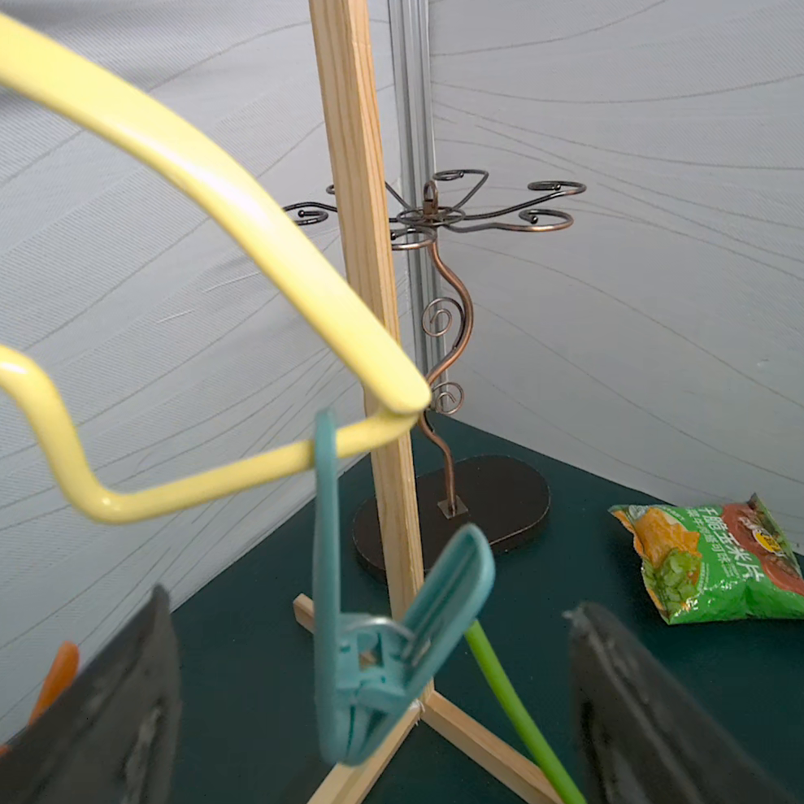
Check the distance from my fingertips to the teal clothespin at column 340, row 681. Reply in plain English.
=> The gap from the gripper tips to the teal clothespin at column 340, row 681 is around 14 mm.
